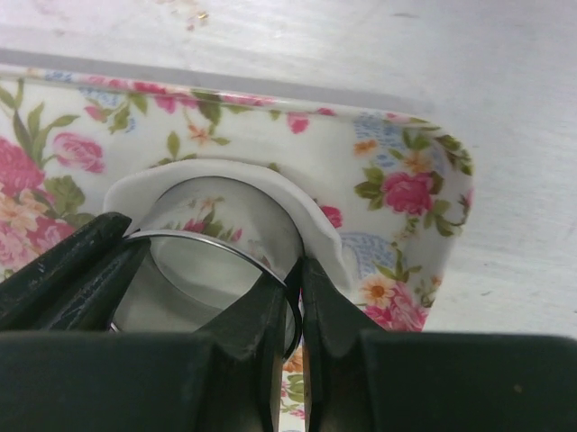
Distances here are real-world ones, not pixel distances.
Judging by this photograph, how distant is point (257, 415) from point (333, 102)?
0.087 m

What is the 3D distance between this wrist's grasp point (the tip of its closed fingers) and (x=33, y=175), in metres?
0.106

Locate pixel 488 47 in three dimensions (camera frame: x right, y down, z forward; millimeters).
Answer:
(53, -44, 100)

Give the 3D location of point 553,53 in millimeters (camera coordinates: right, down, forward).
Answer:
(69, -42, 99)

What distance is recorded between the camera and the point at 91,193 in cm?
15.4

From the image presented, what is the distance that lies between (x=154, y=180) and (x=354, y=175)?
72mm

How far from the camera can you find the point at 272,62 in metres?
0.113

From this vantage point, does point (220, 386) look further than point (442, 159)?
No

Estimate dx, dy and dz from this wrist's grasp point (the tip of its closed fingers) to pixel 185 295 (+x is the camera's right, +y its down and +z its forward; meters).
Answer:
(-0.045, 0.016, 0.018)

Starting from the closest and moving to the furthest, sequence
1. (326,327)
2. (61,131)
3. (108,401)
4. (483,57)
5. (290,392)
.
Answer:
(108,401), (326,327), (483,57), (61,131), (290,392)

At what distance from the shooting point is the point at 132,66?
0.121 m

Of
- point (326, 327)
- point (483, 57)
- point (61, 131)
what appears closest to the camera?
point (326, 327)

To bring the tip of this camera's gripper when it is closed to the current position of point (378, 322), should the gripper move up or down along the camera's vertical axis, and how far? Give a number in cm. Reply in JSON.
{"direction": "down", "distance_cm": 2.7}

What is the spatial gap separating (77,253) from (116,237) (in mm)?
14

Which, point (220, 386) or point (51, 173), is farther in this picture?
point (51, 173)

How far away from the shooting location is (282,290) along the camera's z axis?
0.117 meters

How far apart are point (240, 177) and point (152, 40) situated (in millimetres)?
49

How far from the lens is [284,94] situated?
0.387ft

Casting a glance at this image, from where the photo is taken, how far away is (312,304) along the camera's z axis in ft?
0.312

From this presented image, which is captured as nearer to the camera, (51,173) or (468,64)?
(468,64)

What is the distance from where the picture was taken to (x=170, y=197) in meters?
0.140

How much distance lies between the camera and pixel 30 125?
0.140m

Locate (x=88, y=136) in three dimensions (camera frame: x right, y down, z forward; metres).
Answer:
(-0.069, -0.028, 0.138)

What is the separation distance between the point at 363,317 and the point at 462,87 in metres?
0.070

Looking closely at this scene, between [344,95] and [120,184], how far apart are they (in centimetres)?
8.9

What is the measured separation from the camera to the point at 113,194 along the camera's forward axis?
151mm

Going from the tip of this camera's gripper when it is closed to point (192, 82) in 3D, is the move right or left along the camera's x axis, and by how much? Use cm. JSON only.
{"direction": "left", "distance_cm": 3.1}
